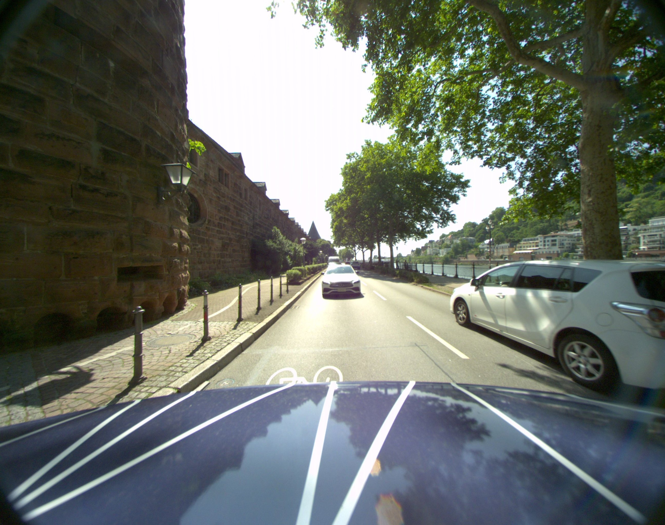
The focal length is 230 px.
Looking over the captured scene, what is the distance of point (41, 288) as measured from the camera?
3769 millimetres

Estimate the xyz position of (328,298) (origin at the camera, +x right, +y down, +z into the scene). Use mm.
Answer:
(-264, 1573, 11085)

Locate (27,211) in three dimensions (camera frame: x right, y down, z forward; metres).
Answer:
(-4.81, -0.85, 3.66)

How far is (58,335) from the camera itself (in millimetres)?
4241

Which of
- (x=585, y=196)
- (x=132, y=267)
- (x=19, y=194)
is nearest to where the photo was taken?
(x=19, y=194)

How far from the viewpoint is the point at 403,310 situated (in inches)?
329

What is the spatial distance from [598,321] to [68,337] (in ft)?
25.8

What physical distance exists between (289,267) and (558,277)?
30059mm

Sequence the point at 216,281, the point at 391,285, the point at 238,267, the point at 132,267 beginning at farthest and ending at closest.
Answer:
the point at 238,267, the point at 391,285, the point at 216,281, the point at 132,267

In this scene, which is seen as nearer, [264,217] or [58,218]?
[58,218]

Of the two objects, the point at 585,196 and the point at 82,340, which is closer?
the point at 82,340

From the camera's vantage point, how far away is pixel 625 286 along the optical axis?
259 cm

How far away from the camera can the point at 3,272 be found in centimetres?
346

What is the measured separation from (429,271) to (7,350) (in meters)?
26.7

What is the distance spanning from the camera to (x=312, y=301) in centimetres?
1058

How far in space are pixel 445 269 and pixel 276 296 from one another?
56.1ft

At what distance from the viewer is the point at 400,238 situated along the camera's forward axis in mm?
50381

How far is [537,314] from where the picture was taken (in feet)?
11.4

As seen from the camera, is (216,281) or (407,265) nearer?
(216,281)

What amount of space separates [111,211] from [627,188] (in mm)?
16494

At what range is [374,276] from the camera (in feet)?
86.4

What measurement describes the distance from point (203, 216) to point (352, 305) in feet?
34.7

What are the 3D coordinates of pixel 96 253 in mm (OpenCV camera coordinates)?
(-4367, -210, 4296)
